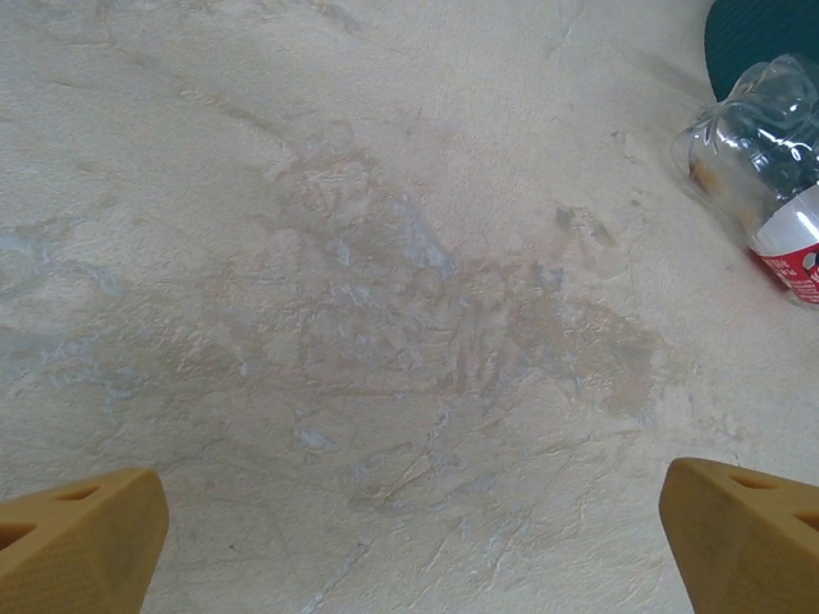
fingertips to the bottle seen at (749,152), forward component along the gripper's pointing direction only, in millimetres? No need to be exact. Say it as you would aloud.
One hundred fifty-two millimetres.
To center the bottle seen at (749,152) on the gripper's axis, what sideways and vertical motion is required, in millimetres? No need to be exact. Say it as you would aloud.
Right one hundred forty-seven millimetres, up thirty-seven millimetres.
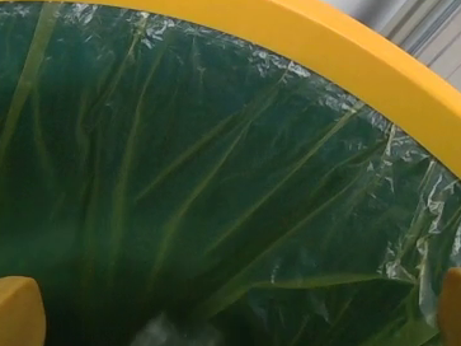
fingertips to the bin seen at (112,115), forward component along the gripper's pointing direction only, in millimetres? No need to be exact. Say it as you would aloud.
Seventy-eight millimetres.
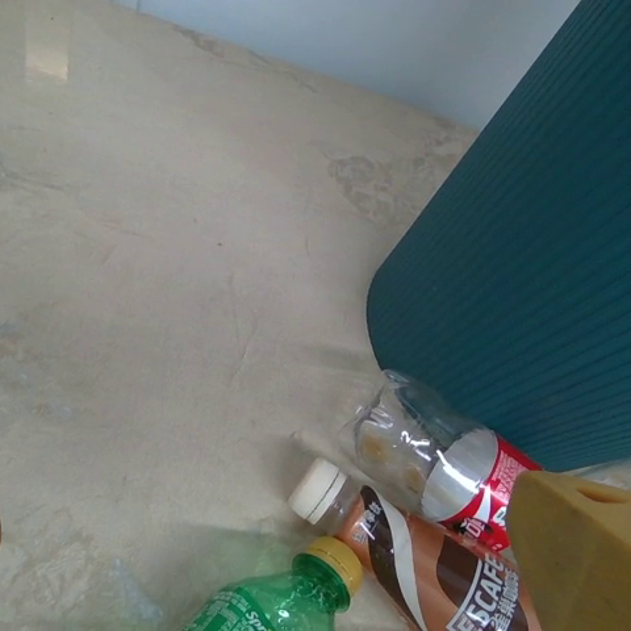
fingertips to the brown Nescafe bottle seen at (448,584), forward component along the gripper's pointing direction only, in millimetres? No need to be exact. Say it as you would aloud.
Eighty-nine millimetres.
